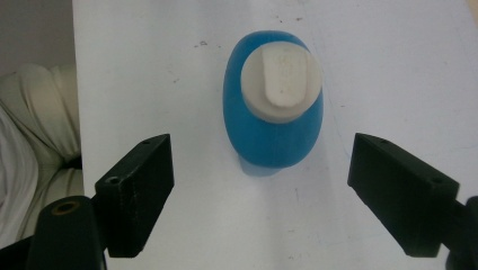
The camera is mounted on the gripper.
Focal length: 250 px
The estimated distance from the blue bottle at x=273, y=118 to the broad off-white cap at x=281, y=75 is 1.8 cm.
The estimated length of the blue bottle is 7.5 cm.
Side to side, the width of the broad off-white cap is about 3.2 cm.
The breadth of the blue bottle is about 4.8 cm.
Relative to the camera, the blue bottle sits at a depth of 9.9 cm.
